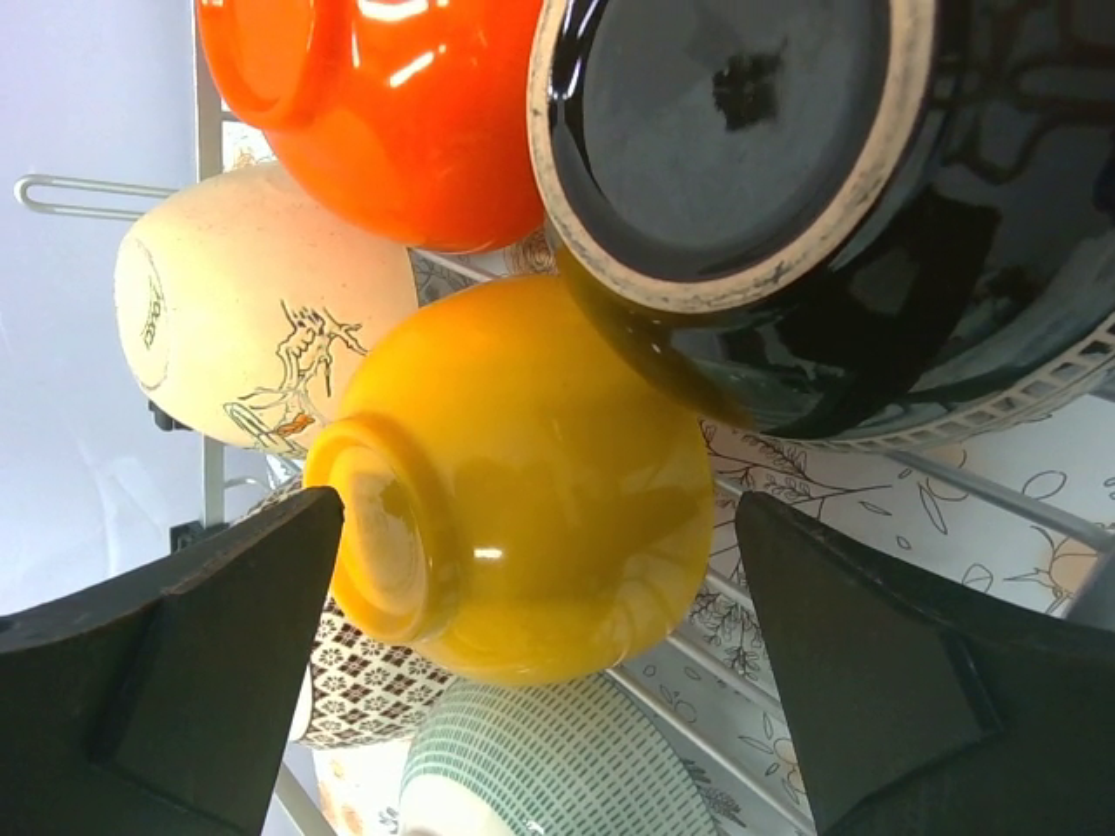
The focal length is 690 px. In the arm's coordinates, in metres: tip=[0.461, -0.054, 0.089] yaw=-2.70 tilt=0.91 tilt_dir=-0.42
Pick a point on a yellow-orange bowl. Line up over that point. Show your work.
Yellow-orange bowl: pixel (558, 436)
Spot straight below the gripper: (537, 506)
Offset right in the picture ≈ 0.009 m
Offset up in the picture ≈ 0.018 m
Picture right, in the arm's axes = (cos(yaw), sin(yaw)) = (cos(-2.70), sin(-2.70)) = (-0.904, -0.427)
Picture up, in the arm's axes = (-sin(yaw), cos(yaw)) = (0.427, -0.904)
Move = offset right · picture right + offset up · picture up = 0.009 · (-0.904, -0.427) + 0.018 · (0.427, -0.904) = (0.000, -0.020) m
New position = tip + move = (0.461, -0.054) + (0.000, -0.020) = (0.461, -0.074) m
Distance to move = √(0.000² + (-0.020)²) = 0.02000 m
Lined up to begin with (within 0.02 m)? 0.02000 ≥ 0.02, so no
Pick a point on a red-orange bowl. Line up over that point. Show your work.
Red-orange bowl: pixel (384, 105)
Spot straight below the gripper: (537, 506)
Offset right in the picture ≈ -0.031 m
Offset up in the picture ≈ 0.083 m
Picture right, in the arm's axes = (cos(yaw), sin(yaw)) = (cos(-2.70), sin(-2.70)) = (-0.904, -0.427)
Picture up, in the arm's axes = (-sin(yaw), cos(yaw)) = (0.427, -0.904)
Move = offset right · picture right + offset up · picture up = -0.031 · (-0.904, -0.427) + 0.083 · (0.427, -0.904) = (0.063, -0.062) m
New position = tip + move = (0.461, -0.054) + (0.063, -0.062) = (0.524, -0.116) m
Distance to move = √(0.063² + (-0.062)²) = 0.088 m
Lined up to begin with (within 0.02 m)? 0.088 ≥ 0.02, so no
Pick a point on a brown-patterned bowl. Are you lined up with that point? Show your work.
Brown-patterned bowl: pixel (375, 671)
Spot straight below the gripper: (537, 506)
Offset right in the picture ≈ -0.078 m
Offset up in the picture ≈ -0.079 m
Picture right, in the arm's axes = (cos(yaw), sin(yaw)) = (cos(-2.70), sin(-2.70)) = (-0.904, -0.427)
Picture up, in the arm's axes = (-sin(yaw), cos(yaw)) = (0.427, -0.904)
Move = offset right · picture right + offset up · picture up = -0.078 · (-0.904, -0.427) + (-0.079) · (0.427, -0.904) = (0.037, 0.105) m
New position = tip + move = (0.461, -0.054) + (0.037, 0.105) = (0.498, 0.051) m
Distance to move = √(0.037² + 0.105²) = 0.111 m
Lined up (within 0.02 m)? 0.111 ≥ 0.02, so no
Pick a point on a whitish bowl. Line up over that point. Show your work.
Whitish bowl: pixel (244, 323)
Spot straight below the gripper: (537, 506)
Offset right in the picture ≈ -0.101 m
Offset up in the picture ≈ 0.034 m
Picture right, in the arm's axes = (cos(yaw), sin(yaw)) = (cos(-2.70), sin(-2.70)) = (-0.904, -0.427)
Picture up, in the arm's axes = (-sin(yaw), cos(yaw)) = (0.427, -0.904)
Move = offset right · picture right + offset up · picture up = -0.101 · (-0.904, -0.427) + 0.034 · (0.427, -0.904) = (0.106, 0.012) m
New position = tip + move = (0.461, -0.054) + (0.106, 0.012) = (0.567, -0.042) m
Distance to move = √(0.106² + 0.012²) = 0.107 m
Lined up to begin with (within 0.02 m)? 0.107 ≥ 0.02, so no
